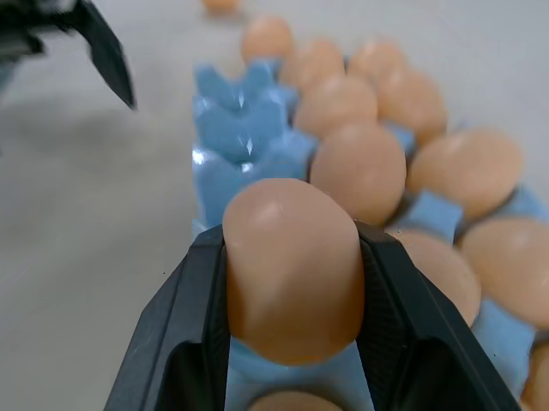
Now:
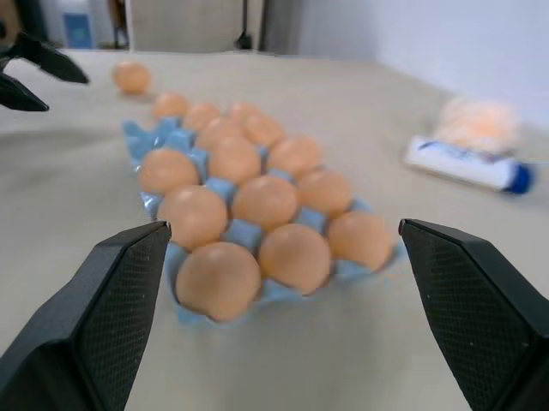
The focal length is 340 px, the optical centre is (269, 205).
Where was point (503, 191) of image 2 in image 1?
out of view
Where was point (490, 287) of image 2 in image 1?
on the gripper
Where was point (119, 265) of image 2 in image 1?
on the gripper
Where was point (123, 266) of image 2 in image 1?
on the gripper
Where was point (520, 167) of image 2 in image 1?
out of view
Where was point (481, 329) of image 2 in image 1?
on the gripper
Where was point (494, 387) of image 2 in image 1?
on the gripper
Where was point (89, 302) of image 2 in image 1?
on the gripper
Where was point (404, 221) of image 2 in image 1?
on the gripper
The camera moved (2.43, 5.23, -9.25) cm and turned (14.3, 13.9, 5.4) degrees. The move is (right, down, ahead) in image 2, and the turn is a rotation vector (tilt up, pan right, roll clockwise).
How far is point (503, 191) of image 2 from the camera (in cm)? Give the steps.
In image 1: out of view, so can't triangulate
Depth ~ 36.1 cm
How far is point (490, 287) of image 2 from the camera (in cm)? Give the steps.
In image 1: it moves with the camera, so can't triangulate
Depth ~ 6.5 cm
